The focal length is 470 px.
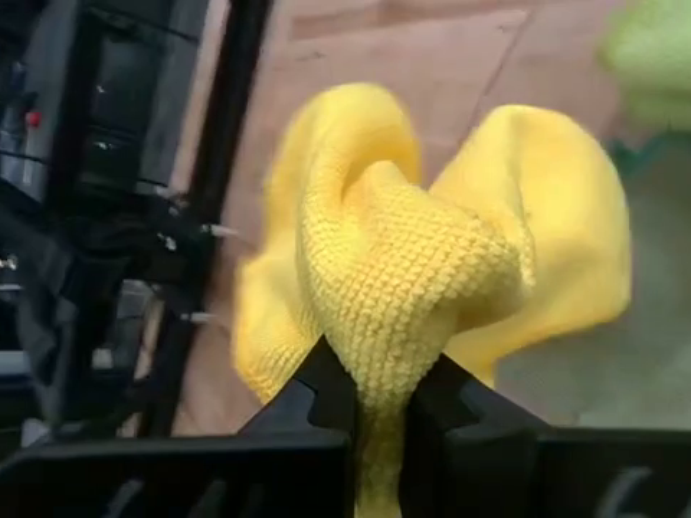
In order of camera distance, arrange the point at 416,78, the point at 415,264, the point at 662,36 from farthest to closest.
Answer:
the point at 416,78 > the point at 662,36 > the point at 415,264

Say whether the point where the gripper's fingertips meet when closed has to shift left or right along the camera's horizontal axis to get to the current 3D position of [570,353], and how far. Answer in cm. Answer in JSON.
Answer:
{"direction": "right", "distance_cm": 11.0}

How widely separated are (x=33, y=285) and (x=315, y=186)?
501mm

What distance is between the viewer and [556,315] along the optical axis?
0.113 m

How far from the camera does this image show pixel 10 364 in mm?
2680

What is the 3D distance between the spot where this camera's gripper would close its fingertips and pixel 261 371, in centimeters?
2.7

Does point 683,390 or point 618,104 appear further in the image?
point 618,104

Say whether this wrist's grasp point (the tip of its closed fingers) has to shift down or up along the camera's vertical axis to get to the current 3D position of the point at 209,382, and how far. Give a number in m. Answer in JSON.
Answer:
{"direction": "down", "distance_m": 0.120}

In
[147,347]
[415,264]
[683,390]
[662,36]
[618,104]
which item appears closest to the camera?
[415,264]

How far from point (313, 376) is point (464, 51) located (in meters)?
0.302

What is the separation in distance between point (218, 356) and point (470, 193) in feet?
1.531

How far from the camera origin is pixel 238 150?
0.539m

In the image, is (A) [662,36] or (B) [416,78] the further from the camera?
(B) [416,78]

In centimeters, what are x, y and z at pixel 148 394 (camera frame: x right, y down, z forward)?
(-24.0, 16.6, 55.9)

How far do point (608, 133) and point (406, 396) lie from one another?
229 millimetres

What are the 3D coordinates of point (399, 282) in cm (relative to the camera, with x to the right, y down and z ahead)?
(0.8, 0.4, 7.5)

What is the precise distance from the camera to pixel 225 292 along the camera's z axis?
0.518 metres

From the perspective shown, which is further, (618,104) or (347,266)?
(618,104)

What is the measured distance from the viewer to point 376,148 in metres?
0.105

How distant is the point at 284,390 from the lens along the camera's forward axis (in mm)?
71

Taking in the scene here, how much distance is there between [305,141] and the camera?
0.366 ft

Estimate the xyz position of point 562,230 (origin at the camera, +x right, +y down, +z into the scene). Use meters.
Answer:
(0.049, -0.006, 0.108)

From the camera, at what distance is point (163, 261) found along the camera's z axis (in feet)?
1.730

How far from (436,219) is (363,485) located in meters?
0.048

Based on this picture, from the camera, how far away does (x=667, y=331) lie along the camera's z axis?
21.6cm

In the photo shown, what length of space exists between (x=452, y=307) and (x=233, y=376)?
446 mm

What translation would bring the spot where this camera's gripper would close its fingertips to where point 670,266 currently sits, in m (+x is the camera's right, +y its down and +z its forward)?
(0.142, -0.015, 0.108)
